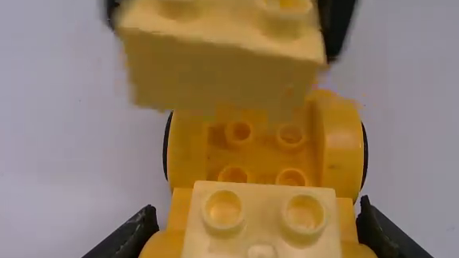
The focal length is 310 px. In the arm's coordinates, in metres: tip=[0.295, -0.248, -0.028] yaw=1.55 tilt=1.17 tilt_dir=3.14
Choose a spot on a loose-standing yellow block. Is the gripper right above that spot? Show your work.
Loose-standing yellow block: at (218, 70)
Going straight down, the gripper lands at: (249, 225)
Offset right in the picture ≈ -0.003 m
Offset up in the picture ≈ 0.005 m
Picture right, in the arm's axes = (cos(yaw), sin(yaw)) = (cos(1.55), sin(1.55)) = (0.021, 1.000)
Picture up, in the arm's axes = (-sin(yaw), cos(yaw)) = (-1.000, 0.021)
Move = offset right × picture right + offset up × picture up = -0.003 × (0.021, 1.000) + 0.005 × (-1.000, 0.021) = (-0.005, -0.003) m
Goal = tip + move = (0.295, -0.248) + (-0.005, -0.003) = (0.290, -0.251) m
Distance to move = √((-0.005)² + (-0.003)²) = 0.006 m
Lined up (within 0.02 m)? 0.006 < 0.02, so yes
